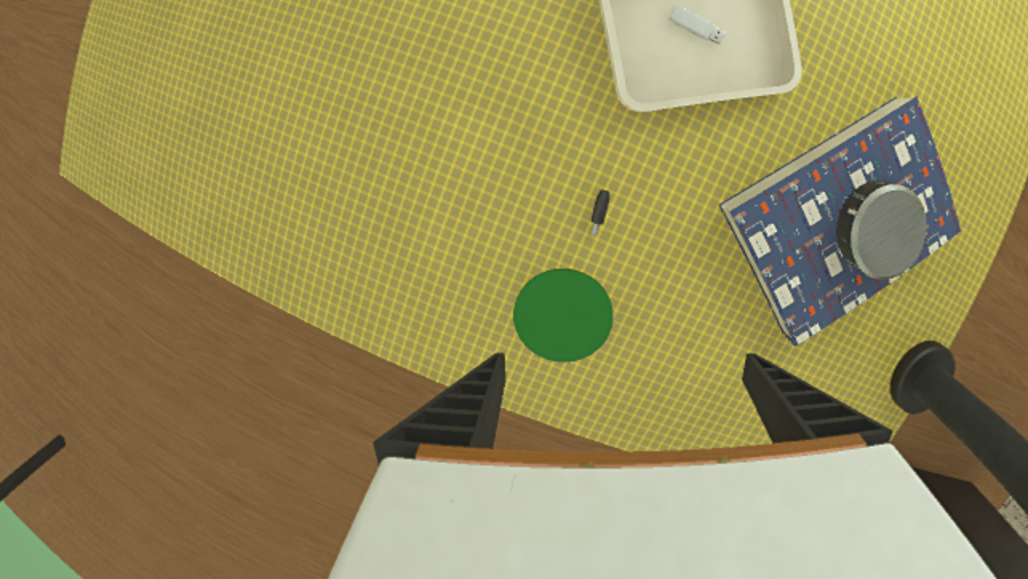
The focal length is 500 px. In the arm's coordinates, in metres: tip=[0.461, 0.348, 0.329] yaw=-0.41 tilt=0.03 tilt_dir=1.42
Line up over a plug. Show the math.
Plug: pixel (600, 210)
Going straight down, the gripper lands at: (598, 223)
Offset right in the image ≈ 0.001 m
Offset up in the image ≈ 0.012 m
Image right, in the arm's axes = (cos(yaw), sin(yaw)) = (cos(-0.41), sin(-0.41)) = (0.917, -0.399)
Image up, in the arm's axes = (-sin(yaw), cos(yaw)) = (0.399, 0.917)
Move = offset right · image right + offset up · image up = 0.001 · (0.917, -0.399) + 0.012 · (0.399, 0.917) = (0.006, 0.011) m
New position = tip + move = (0.461, 0.348) + (0.006, 0.011) = (0.467, 0.359) m
Length of the move = √(0.006² + 0.011²) = 0.013 m
Lined up to begin with (within 0.02 m)? 0.013 < 0.02, so yes
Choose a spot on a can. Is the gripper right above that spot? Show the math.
Can: pixel (881, 229)
Going straight down, the gripper lands at: (598, 223)
Offset right in the image ≈ 0.238 m
Offset up in the image ≈ 0.017 m
Image right, in the arm's axes = (cos(yaw), sin(yaw)) = (cos(-0.41), sin(-0.41)) = (0.917, -0.399)
Image up, in the arm's axes = (-sin(yaw), cos(yaw)) = (0.399, 0.917)
Move = offset right · image right + offset up · image up = 0.238 · (0.917, -0.399) + 0.017 · (0.399, 0.917) = (0.225, -0.079) m
New position = tip + move = (0.461, 0.348) + (0.225, -0.079) = (0.686, 0.269) m
Length of the move = √(0.225² + (-0.079)²) = 0.238 m
Lined up (within 0.02 m)? 0.238 ≥ 0.02, so no
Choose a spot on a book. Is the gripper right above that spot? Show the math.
Book: pixel (811, 207)
Going straight down, the gripper lands at: (598, 223)
Offset right in the image ≈ 0.183 m
Offset up in the image ≈ 0.027 m
Image right, in the arm's axes = (cos(yaw), sin(yaw)) = (cos(-0.41), sin(-0.41)) = (0.917, -0.399)
Image up, in the arm's axes = (-sin(yaw), cos(yaw)) = (0.399, 0.917)
Move = offset right · image right + offset up · image up = 0.183 · (0.917, -0.399) + 0.027 · (0.399, 0.917) = (0.179, -0.048) m
New position = tip + move = (0.461, 0.348) + (0.179, -0.048) = (0.640, 0.300) m
Length of the move = √(0.179² + (-0.048)²) = 0.185 m
Lined up (within 0.02 m)? 0.185 ≥ 0.02, so no
